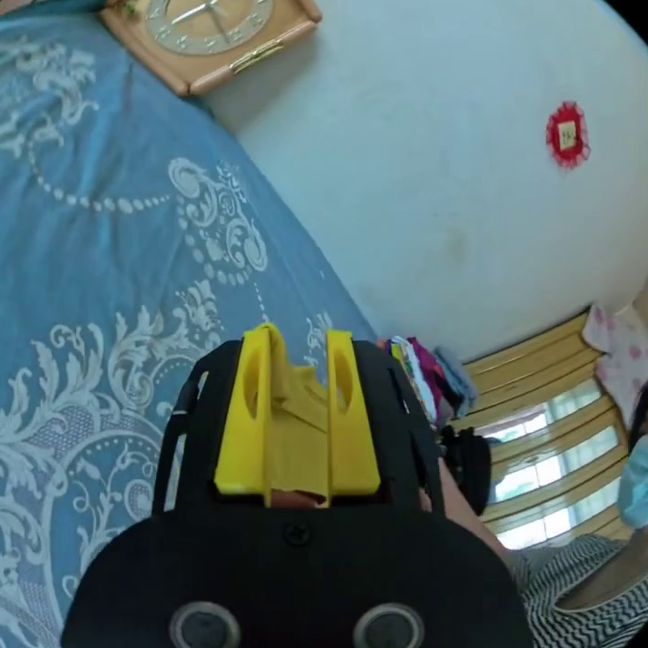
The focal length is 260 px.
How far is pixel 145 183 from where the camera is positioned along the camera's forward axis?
32.3cm

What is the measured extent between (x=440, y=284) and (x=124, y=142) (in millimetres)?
1551

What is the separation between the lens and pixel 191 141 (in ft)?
1.576

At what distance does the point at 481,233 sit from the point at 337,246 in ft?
2.541

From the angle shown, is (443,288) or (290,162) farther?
(443,288)

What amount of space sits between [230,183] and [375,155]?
572 mm

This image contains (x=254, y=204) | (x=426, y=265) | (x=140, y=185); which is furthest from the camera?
(x=426, y=265)

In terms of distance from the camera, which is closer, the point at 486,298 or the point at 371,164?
the point at 371,164

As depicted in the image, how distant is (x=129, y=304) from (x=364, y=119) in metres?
0.922

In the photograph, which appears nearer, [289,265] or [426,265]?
[289,265]

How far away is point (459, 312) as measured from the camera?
168.0cm

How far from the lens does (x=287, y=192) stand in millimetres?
920

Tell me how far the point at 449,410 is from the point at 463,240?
1257 mm

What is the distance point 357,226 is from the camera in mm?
1089

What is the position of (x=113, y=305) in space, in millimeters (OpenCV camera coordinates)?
(-239, -25, 230)

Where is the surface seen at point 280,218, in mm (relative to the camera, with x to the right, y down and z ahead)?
(-141, -362, 823)

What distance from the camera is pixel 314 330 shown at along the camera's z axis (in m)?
0.763

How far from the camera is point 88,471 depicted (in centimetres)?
14.0

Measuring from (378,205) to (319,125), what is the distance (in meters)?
0.409

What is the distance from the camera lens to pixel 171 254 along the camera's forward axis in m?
0.341

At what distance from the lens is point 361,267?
128.3cm

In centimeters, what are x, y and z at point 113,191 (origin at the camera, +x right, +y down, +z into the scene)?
(-29.6, -20.1, 26.1)

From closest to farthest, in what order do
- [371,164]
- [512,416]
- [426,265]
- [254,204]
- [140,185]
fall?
[140,185] → [254,204] → [371,164] → [426,265] → [512,416]
